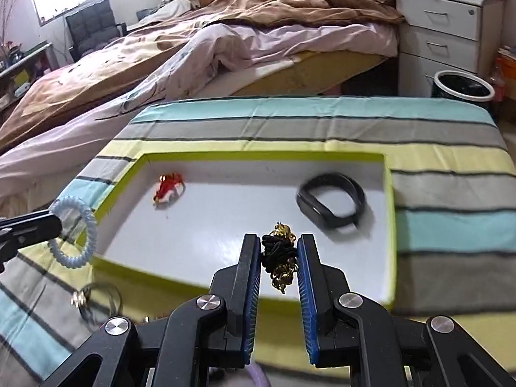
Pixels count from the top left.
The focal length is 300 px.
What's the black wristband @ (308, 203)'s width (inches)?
2.3 inches

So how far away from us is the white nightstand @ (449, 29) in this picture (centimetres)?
94.5 centimetres

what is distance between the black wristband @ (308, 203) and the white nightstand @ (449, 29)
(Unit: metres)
1.115 metres

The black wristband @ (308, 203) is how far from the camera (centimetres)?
25.5 centimetres

